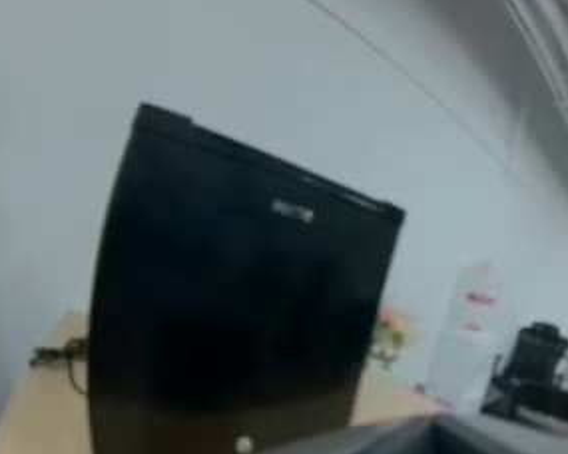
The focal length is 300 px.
What is the depth value of the spot at pixel (x=282, y=146)? Use m.
=> approximately 1.234 m
What distance separates the spot at pixel (x=455, y=46) from the camera? Use m.
=> approximately 1.594 m
Based on this photo, what's the distance between the spot at pixel (x=204, y=196) and the fridge at (x=236, y=305)? Use m.
=> approximately 0.136 m
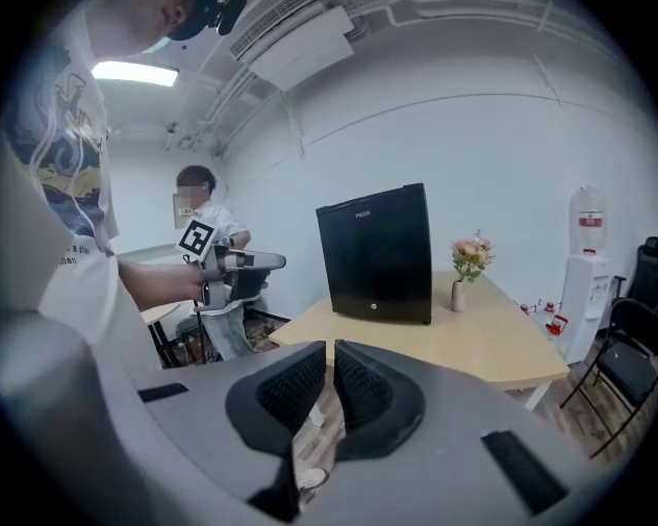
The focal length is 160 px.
What is the depth value of the spot at pixel (x=306, y=393)? Use m.
=> approximately 0.080 m
What distance separates the fridge at (x=377, y=257) from the camera? Use m.
=> approximately 0.531 m
Based on this photo, what's the distance between the spot at pixel (x=258, y=193) and the fridge at (x=377, y=257)? Use m.
=> approximately 2.015 m
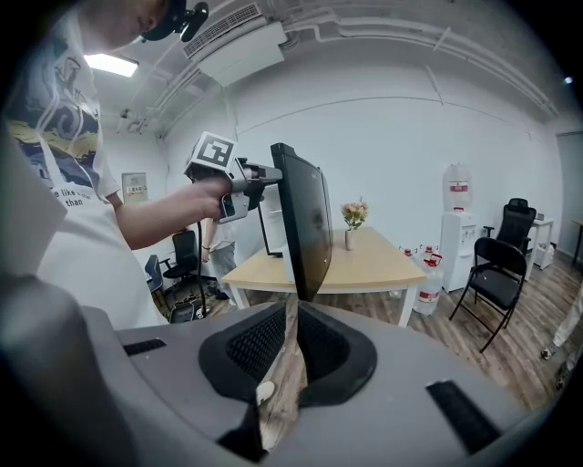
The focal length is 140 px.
What is the depth value of the door at (x=305, y=219)? Use m.
=> approximately 0.406 m
What distance separates the spot at pixel (x=352, y=246) from the camera? Use m.
=> approximately 0.816 m
Based on this photo, what's the distance between the spot at pixel (x=357, y=317) and the spot at pixel (x=179, y=240)? Use m.
=> approximately 2.829 m
